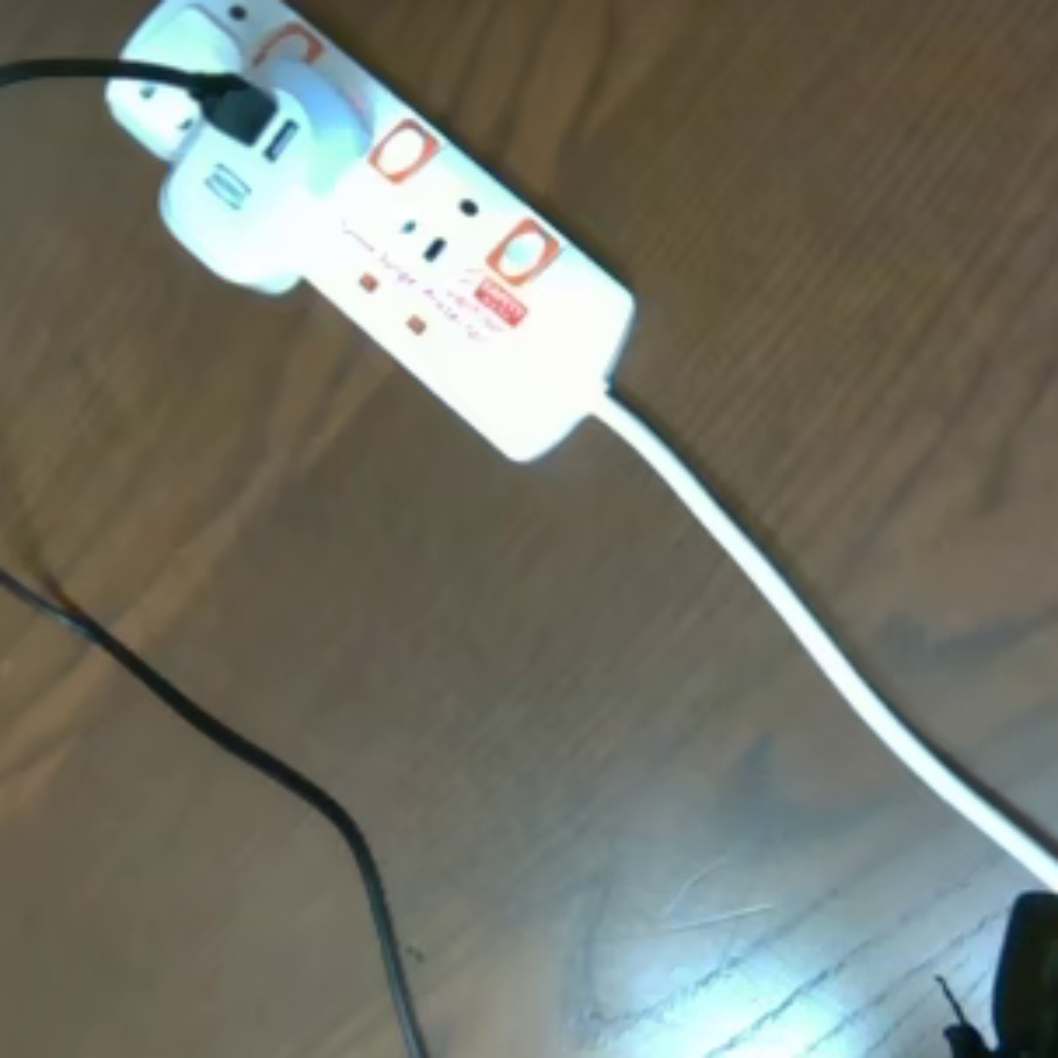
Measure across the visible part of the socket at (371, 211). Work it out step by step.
Physical size ~ 6.5 cm
Endpoints: (311, 281), (442, 131)
Size in pixels = sqrt((442 - 311)**2 + (281 - 131)**2) = 199 px
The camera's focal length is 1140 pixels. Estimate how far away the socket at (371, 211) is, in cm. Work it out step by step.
Distance from the camera = focal length * physical size / size in pixels = 1140 * 6.5 / 199 = 37.2 cm
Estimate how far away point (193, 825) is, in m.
0.45
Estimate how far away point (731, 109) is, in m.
0.37
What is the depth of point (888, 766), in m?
0.37
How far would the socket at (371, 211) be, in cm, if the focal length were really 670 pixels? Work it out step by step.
Distance from the camera = focal length * physical size / size in pixels = 670 * 6.5 / 199 = 21.9 cm
